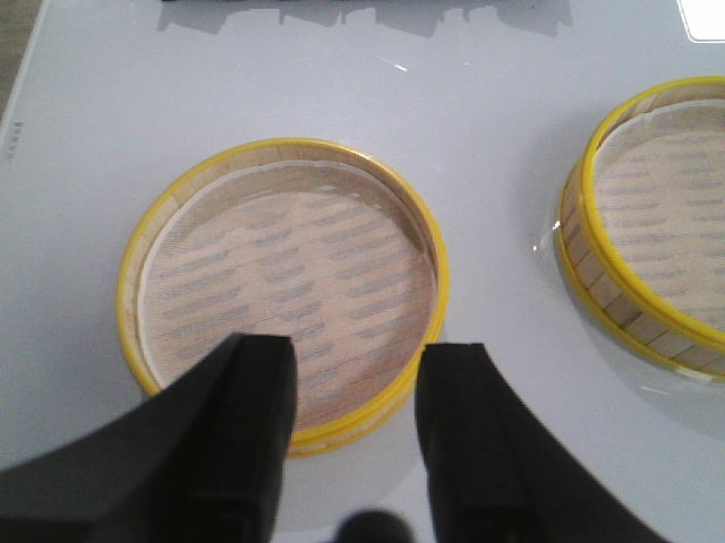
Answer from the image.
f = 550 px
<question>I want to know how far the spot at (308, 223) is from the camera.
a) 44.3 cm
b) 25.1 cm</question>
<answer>a</answer>
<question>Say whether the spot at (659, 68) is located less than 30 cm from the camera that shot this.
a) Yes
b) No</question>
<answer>b</answer>
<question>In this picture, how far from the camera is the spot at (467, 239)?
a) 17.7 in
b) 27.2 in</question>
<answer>a</answer>
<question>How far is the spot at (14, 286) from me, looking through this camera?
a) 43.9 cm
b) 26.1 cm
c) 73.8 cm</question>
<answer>a</answer>
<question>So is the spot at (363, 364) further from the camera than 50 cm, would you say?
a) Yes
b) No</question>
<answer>b</answer>
